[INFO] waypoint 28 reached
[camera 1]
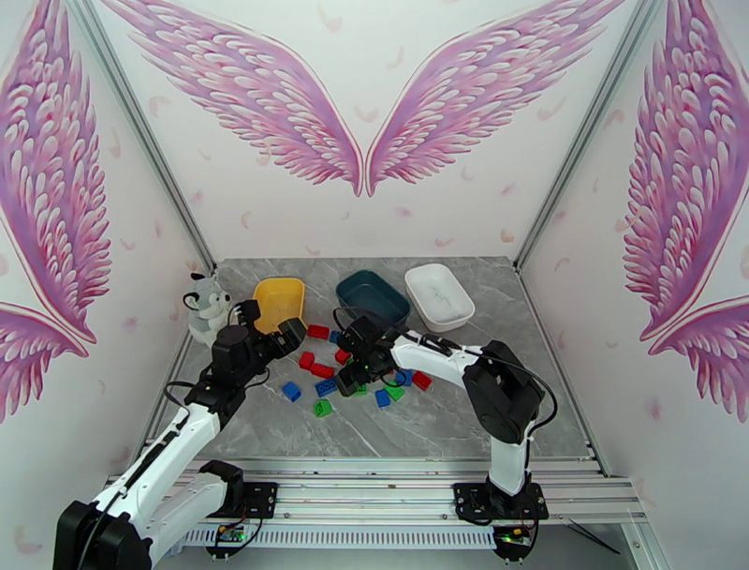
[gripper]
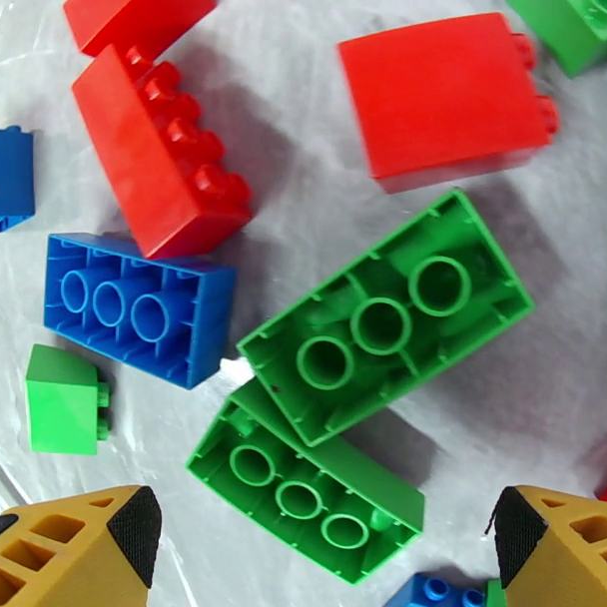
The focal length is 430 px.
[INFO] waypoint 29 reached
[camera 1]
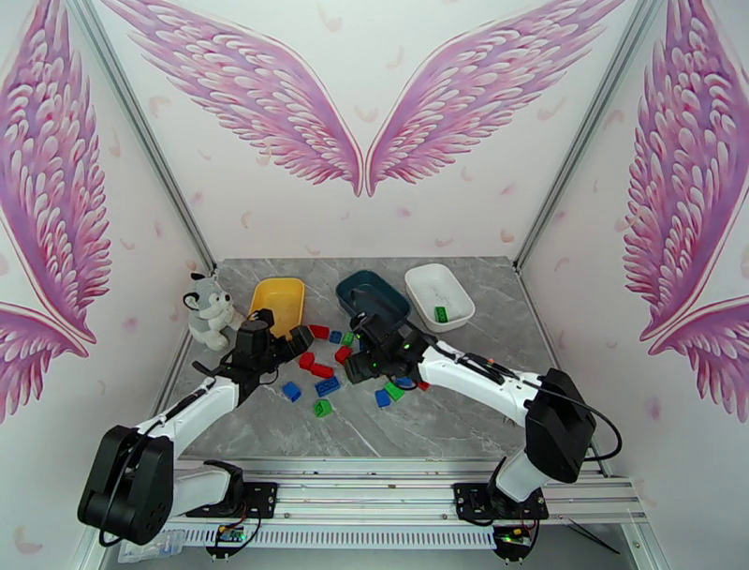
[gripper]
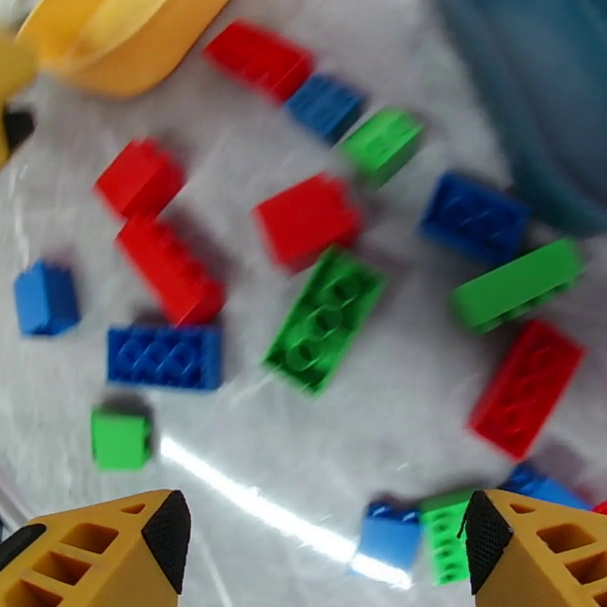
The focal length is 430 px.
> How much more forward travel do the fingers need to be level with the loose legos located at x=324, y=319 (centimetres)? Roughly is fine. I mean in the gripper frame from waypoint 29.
12 cm
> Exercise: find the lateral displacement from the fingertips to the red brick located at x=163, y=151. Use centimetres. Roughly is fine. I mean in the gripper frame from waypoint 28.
left by 4 cm
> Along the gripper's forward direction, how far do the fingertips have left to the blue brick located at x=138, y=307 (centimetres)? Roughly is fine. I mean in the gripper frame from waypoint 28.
4 cm
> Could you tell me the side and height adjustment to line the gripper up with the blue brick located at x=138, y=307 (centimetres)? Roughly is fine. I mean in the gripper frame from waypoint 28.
left by 5 cm, then up by 3 cm
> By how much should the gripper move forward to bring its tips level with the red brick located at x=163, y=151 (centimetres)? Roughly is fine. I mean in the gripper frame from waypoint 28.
4 cm
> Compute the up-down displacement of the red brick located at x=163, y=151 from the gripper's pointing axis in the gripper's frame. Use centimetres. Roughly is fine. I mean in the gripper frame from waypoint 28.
up by 8 cm
